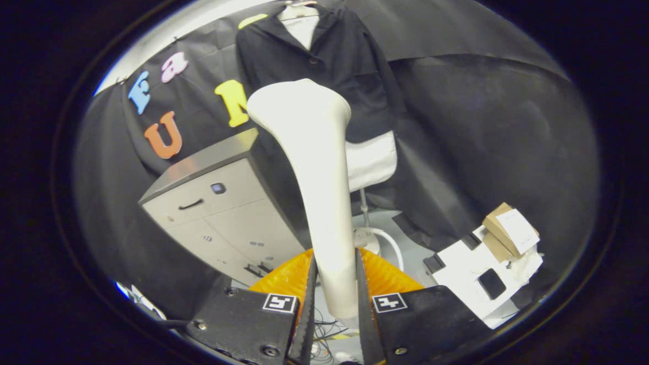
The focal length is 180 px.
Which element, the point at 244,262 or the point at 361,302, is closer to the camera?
the point at 361,302

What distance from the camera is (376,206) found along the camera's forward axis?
119.9 cm

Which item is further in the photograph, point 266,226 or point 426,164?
point 426,164

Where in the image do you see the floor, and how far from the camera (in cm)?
(406,242), 88.5 cm

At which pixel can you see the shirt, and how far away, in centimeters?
(334, 61), 37.9 centimeters

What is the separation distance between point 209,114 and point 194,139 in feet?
0.618

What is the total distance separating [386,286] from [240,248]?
562 millimetres

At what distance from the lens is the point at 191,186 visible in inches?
13.43

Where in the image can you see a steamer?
(312, 160)

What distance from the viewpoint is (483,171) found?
1.641 feet

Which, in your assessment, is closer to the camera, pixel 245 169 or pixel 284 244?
pixel 245 169

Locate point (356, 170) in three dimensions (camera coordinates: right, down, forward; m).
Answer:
(0.094, -0.040, 0.520)

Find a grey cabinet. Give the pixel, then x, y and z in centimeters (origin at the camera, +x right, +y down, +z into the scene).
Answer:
[219, 215], at (-28.8, 10.2, 41.3)

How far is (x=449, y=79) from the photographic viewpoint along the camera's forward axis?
42.0cm

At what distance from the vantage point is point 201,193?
1.183 feet

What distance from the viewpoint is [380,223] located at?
111.0cm

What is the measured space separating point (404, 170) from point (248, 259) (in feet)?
3.155

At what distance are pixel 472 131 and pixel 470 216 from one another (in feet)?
1.550

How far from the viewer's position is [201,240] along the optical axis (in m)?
0.454

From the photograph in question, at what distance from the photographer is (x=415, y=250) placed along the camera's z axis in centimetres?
80.0

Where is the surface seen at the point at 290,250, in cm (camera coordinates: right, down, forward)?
(-12.0, 26.5, 55.7)
